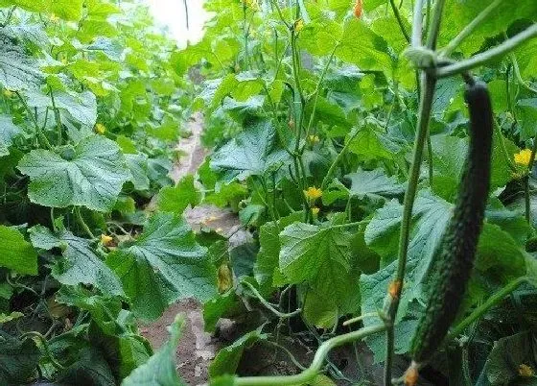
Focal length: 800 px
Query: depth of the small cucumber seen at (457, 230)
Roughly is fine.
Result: 68 cm
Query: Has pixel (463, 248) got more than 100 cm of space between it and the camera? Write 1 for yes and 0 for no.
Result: 0
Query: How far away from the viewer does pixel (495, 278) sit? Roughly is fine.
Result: 85 cm
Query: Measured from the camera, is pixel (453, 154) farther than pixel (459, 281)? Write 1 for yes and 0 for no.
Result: 1
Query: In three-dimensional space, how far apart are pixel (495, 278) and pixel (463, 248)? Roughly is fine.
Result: 20 cm
